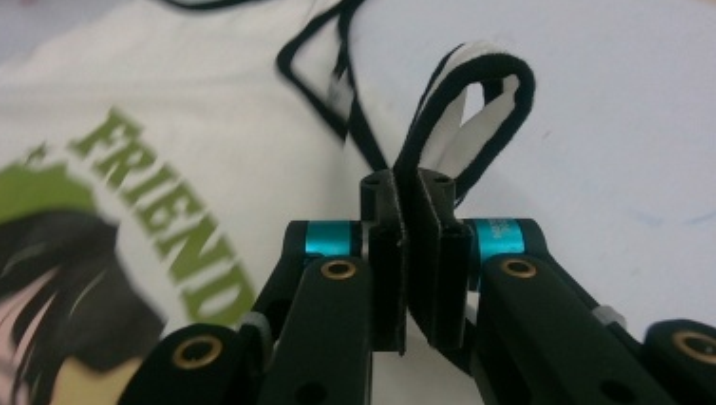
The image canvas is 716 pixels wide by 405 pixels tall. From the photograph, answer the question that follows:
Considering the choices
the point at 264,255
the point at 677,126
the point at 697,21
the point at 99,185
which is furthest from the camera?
the point at 697,21

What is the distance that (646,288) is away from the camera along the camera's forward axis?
0.501 ft

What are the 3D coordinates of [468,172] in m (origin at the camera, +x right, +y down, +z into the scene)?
(0.036, -0.010, 0.134)

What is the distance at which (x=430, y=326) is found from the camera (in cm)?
8.6

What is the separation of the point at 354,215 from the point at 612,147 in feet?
0.42

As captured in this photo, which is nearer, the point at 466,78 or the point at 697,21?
the point at 466,78

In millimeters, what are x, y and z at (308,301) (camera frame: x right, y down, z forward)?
(-8, 16, 67)

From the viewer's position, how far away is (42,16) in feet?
0.88

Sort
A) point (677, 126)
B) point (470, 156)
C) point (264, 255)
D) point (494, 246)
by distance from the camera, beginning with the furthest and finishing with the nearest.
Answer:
1. point (677, 126)
2. point (264, 255)
3. point (470, 156)
4. point (494, 246)

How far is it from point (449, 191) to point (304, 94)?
0.466 feet

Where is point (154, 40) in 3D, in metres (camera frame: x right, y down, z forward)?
(-0.123, -0.098, 0.251)

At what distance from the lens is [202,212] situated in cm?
17.1

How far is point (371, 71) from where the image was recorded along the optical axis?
0.748ft

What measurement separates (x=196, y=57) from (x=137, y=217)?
0.370 feet

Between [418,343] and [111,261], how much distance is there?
4.71 inches

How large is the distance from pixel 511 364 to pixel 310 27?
0.782 feet

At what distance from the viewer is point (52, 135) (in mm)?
198

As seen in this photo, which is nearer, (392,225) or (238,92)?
(392,225)

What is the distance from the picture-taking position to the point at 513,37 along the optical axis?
0.24 metres

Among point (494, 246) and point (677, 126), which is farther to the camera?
point (677, 126)

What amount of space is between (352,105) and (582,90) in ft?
0.40

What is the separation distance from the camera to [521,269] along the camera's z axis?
76 millimetres

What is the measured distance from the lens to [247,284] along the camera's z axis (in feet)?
0.50
